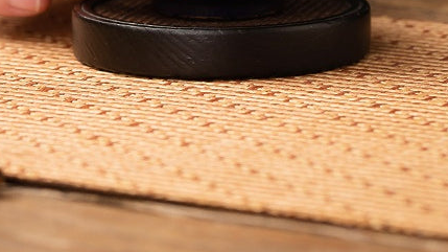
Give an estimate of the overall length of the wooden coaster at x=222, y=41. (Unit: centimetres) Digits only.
8.1

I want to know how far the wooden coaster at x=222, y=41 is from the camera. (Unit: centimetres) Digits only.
46.7

